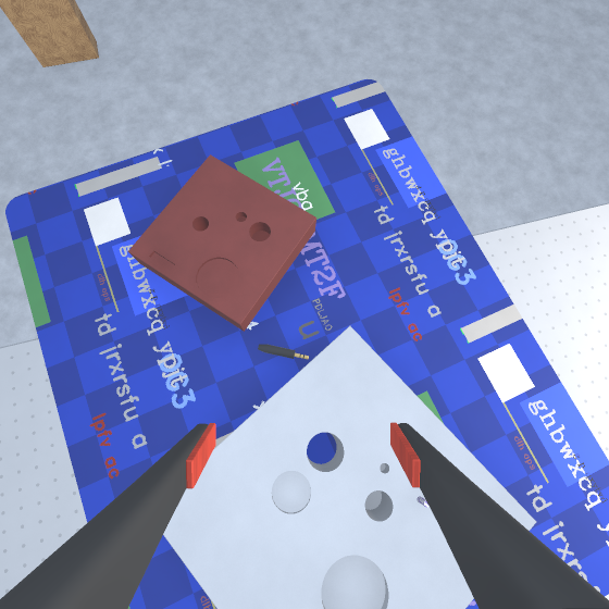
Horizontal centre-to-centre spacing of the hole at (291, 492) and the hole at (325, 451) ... 1.5 inches
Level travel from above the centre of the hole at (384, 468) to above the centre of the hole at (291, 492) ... 2.9 inches
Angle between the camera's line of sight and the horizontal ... 74 deg
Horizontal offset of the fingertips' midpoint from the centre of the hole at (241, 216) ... 8.0 inches
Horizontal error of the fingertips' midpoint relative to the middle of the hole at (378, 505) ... 3.3 inches
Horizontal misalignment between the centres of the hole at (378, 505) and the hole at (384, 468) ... 1.1 inches
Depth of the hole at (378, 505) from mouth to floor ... 1.5 inches
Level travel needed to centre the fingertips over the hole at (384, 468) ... 2.9 inches
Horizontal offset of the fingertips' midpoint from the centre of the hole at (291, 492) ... 1.9 inches
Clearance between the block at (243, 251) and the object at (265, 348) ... 0.8 inches
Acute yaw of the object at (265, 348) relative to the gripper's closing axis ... 12 deg
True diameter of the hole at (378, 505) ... 0.8 inches
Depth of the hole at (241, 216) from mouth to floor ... 0.4 inches
